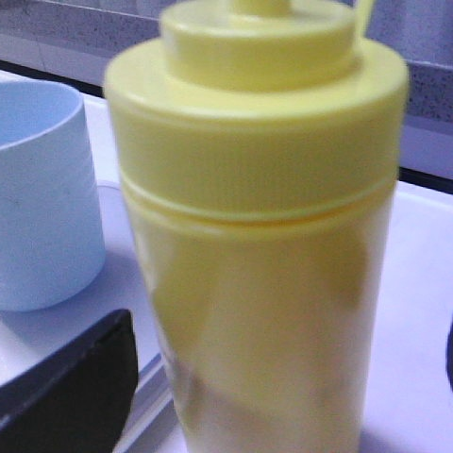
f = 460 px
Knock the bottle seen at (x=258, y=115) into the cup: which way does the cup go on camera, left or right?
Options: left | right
left
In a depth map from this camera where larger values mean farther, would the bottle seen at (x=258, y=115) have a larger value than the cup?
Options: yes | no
no
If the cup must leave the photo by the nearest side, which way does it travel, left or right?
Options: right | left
left
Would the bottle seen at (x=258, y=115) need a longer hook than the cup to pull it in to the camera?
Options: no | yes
no
